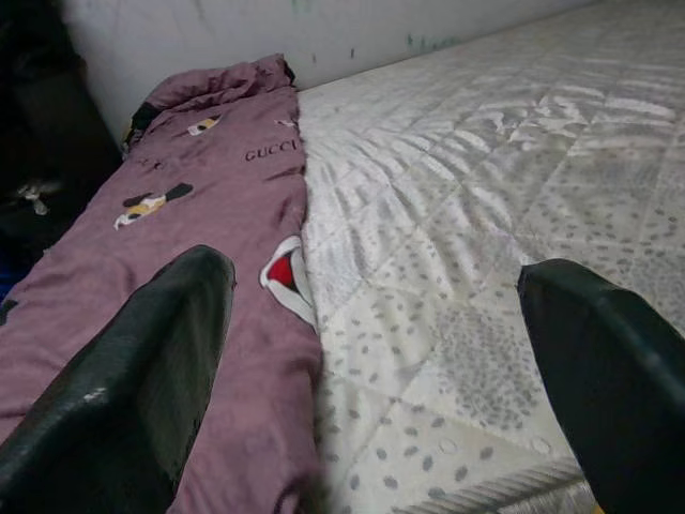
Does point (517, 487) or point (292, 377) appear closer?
point (517, 487)

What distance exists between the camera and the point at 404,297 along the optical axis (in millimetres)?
367

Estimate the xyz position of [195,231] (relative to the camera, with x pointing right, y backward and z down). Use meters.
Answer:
(-0.190, -0.570, -0.027)

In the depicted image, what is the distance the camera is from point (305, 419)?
0.24 metres

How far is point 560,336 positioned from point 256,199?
1.798 ft

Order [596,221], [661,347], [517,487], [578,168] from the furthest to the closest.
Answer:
1. [578,168]
2. [596,221]
3. [517,487]
4. [661,347]

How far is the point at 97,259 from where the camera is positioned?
0.55m

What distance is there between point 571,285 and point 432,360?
0.23m

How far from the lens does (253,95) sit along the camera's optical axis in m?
1.26

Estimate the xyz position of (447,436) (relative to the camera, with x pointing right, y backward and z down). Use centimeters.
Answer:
(6.1, -24.9, 10.5)

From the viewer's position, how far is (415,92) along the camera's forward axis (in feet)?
3.15

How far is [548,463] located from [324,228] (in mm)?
347

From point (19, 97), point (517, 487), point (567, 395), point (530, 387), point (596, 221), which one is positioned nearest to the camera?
point (567, 395)

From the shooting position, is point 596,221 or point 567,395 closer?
point 567,395

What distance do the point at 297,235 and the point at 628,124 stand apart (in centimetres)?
43.1

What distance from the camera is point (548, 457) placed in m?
0.22

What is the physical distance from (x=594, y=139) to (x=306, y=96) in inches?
35.47

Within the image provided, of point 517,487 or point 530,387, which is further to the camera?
point 530,387

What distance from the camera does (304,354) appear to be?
29.8cm

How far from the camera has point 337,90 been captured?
4.009 feet

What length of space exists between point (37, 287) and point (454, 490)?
542mm

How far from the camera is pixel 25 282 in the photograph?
574 mm

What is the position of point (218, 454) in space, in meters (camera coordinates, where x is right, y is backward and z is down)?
(-0.063, -0.225, 0.104)
